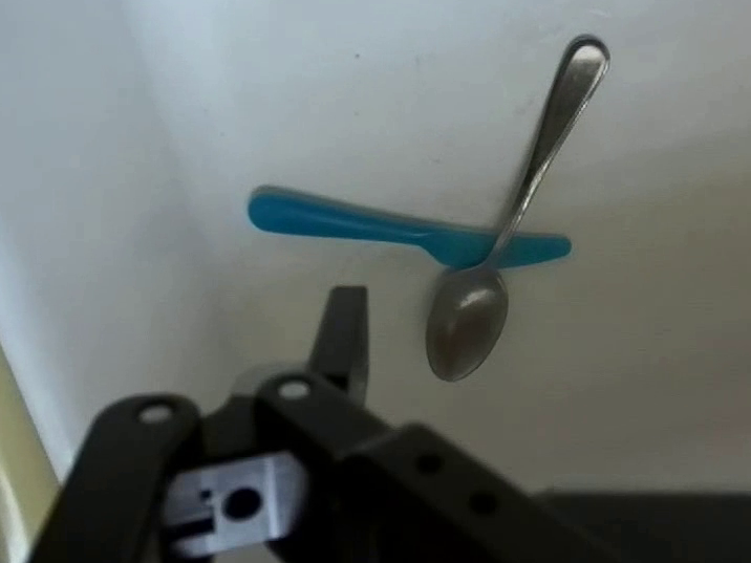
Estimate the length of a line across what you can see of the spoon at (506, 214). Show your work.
Physical span ≈ 19.5 cm
Edges: (441, 379), (577, 38)
Span in the image = √((577 - 441)² + (379 - 38)²) = 367 px
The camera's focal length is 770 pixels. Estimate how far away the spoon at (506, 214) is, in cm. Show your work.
Depth = focal length · physical span / span in the image = 770 · 19.5 / 367 = 40.9 cm
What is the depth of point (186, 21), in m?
0.373
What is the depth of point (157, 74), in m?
0.377
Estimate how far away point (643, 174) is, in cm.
41.2
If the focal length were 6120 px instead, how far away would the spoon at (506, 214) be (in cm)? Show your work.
Depth = focal length · physical span / span in the image = 6120 · 19.5 / 367 = 325.2 cm
